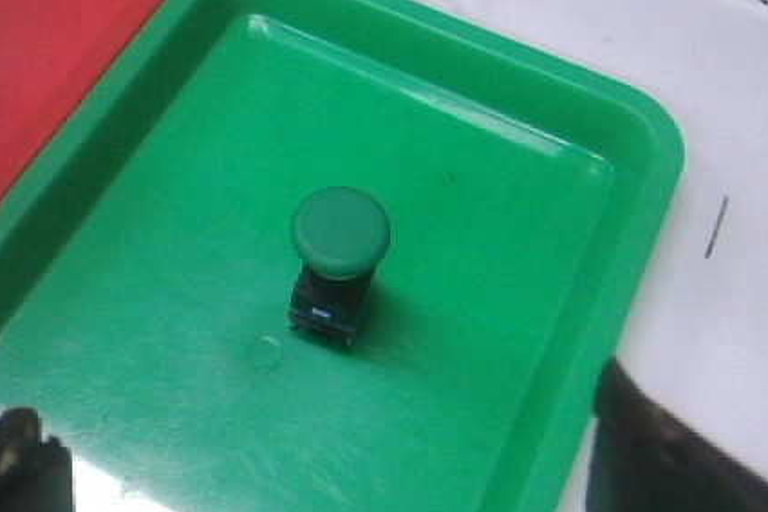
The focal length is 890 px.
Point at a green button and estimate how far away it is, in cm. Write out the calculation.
Position in the image: (342, 234)
Opposite edges: (291, 233), (389, 233)
Size in the image = 389 - 291 = 98 px
Real size: about 3.6 cm
Depth = focal length * real size / size in the image = 890 * 3.6 / 98 = 32.7 cm
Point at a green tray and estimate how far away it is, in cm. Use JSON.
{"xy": [302, 505], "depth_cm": 35.3}
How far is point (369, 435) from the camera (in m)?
0.369
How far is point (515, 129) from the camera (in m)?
0.450
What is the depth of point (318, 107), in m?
0.452
